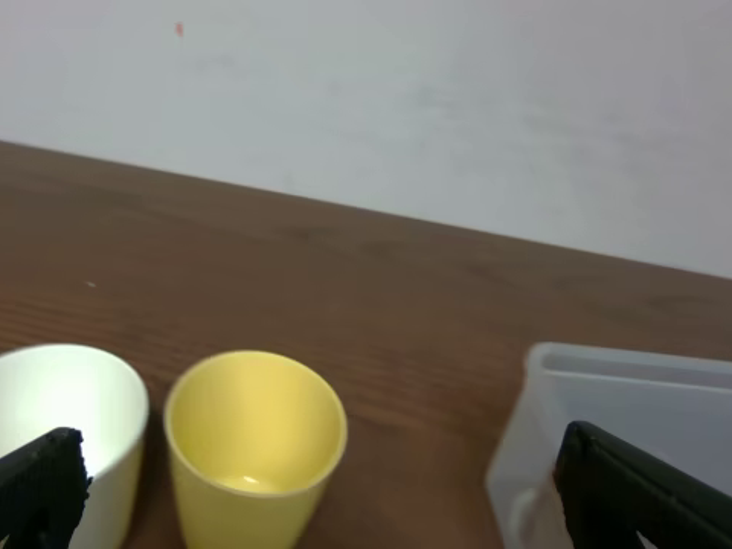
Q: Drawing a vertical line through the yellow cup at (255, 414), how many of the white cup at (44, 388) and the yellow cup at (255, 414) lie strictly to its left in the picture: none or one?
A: one
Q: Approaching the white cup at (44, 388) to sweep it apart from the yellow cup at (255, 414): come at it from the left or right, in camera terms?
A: right
